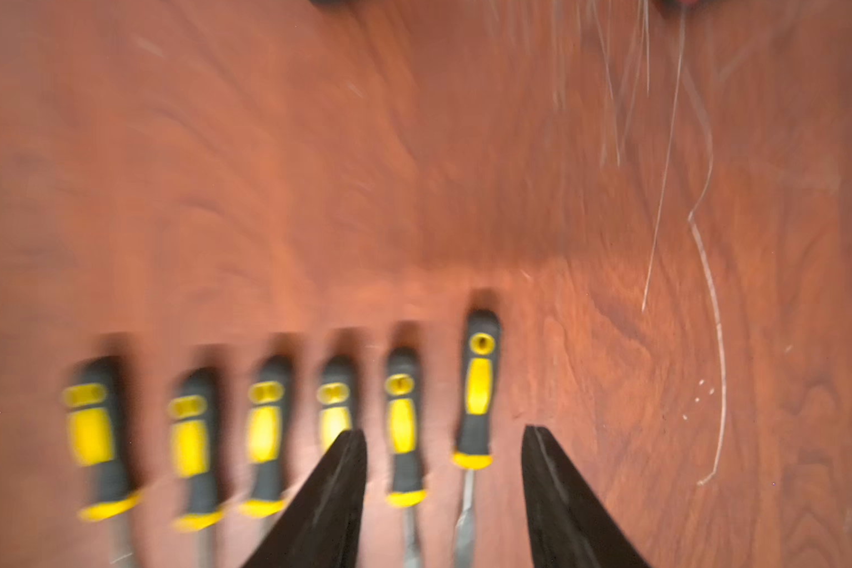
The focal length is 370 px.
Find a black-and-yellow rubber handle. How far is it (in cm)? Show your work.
Pixel: (481, 351)
Opposite edges: (471, 469), (484, 310)
Apparent size = sqrt((484 - 471)^2 + (469 - 310)^2) = 160 px
True size ≈ 6.3 cm
Depth = focal length * true size / apparent size = 370 * 6.3 / 160 = 14.6 cm
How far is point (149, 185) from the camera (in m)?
0.161
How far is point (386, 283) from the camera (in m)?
0.165
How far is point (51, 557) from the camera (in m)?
0.167
